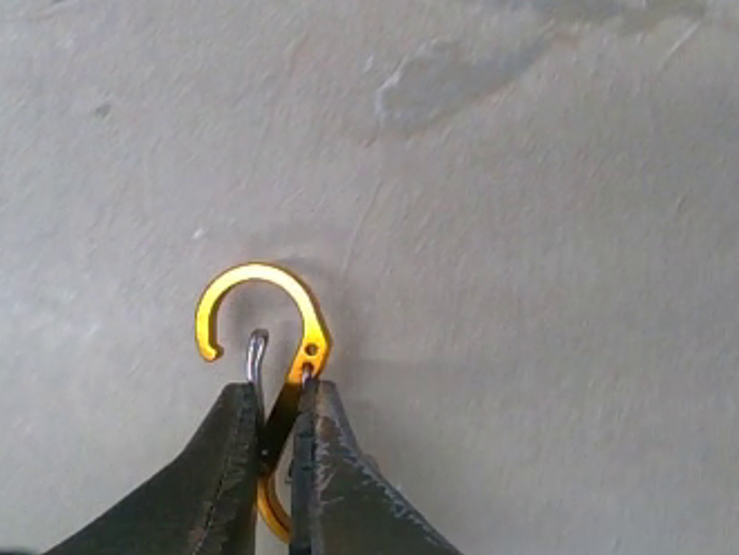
The z-distance from the camera to the point at (213, 547) is 8 centimetres.
The real-world distance between the point at (690, 242) and the point at (704, 45) is approximately 4 centimetres.
Of the point at (240, 433) and the point at (690, 242), the one farther from the camera is the point at (690, 242).
The picture puts the point at (547, 428) at a depth of 16 centimetres.
The straight-line distance between the point at (265, 108) and the point at (213, 547) is 10 centimetres.
The point at (265, 108) has a depth from the camera of 16 centimetres.
Taking depth into account, the point at (16, 119) and the point at (547, 428) are 12 centimetres apart.
